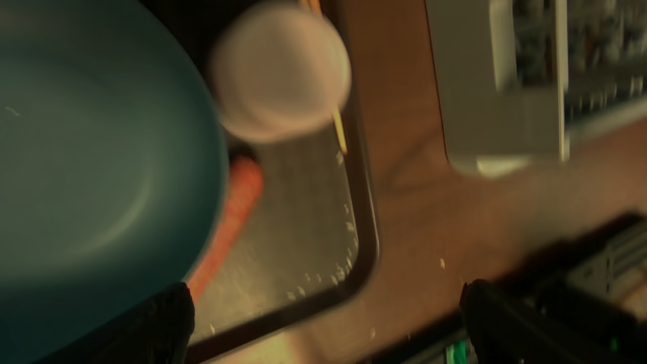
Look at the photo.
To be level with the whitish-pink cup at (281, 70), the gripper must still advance 8.4 cm.
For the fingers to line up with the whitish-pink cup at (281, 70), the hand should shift 1.9 cm left.
